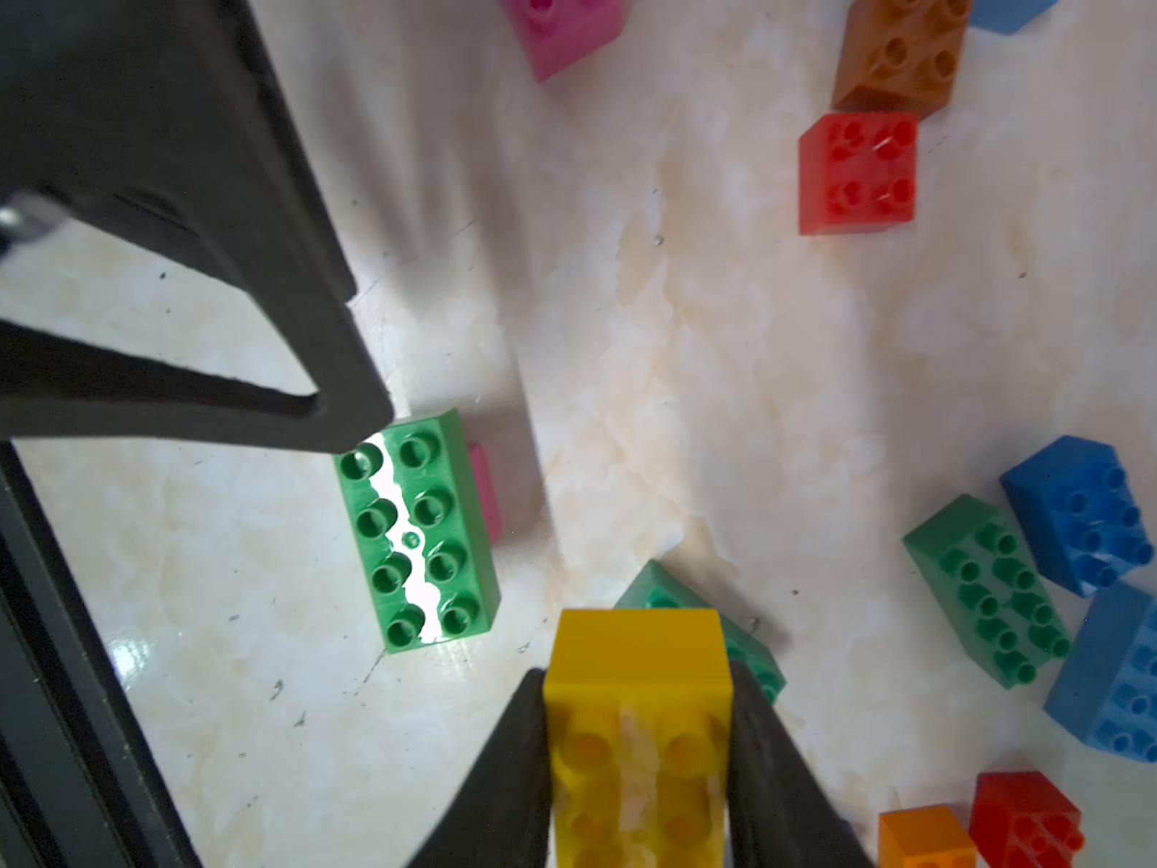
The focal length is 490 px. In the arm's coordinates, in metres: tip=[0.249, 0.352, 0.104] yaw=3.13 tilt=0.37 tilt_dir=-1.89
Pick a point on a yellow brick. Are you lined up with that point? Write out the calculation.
Yellow brick: at (639, 685)
Where the gripper would land: (646, 701)
Offset right in the picture ≈ -0.002 m
Offset up in the picture ≈ 0.010 m
Picture right, in the arm's axes = (cos(yaw), sin(yaw)) = (cos(3.13), sin(3.13)) = (-1.000, 0.012)
Picture up, in the arm's axes = (-sin(yaw), cos(yaw)) = (-0.012, -1.000)
Move = offset right · picture right + offset up · picture up = -0.002 · (-1.000, 0.012) + 0.010 · (-0.012, -1.000) = (0.002, -0.010) m
Target = tip + move = (0.249, 0.352) + (0.002, -0.010) = (0.251, 0.342) m
Length of the move = √(0.002² + (-0.010)²) = 0.010 m
Lined up (within 0.02 m)? 0.010 < 0.02, so yes
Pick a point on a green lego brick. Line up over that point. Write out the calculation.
Green lego brick: at (967, 552)
Where the gripper would land: (646, 701)
Offset right in the picture ≈ 0.132 m
Offset up in the picture ≈ -0.004 m
Picture right, in the arm's axes = (cos(yaw), sin(yaw)) = (cos(3.13), sin(3.13)) = (-1.000, 0.012)
Picture up, in the arm's axes = (-sin(yaw), cos(yaw)) = (-0.012, -1.000)
Move = offset right · picture right + offset up · picture up = 0.132 · (-1.000, 0.012) + (-0.004) · (-0.012, -1.000) = (-0.132, 0.006) m
Target = tip + move = (0.249, 0.352) + (-0.132, 0.006) = (0.117, 0.358) m
Length of the move = √((-0.132)² + 0.006²) = 0.132 m
Lined up to begin with (within 0.02 m)? 0.132 ≥ 0.02, so no
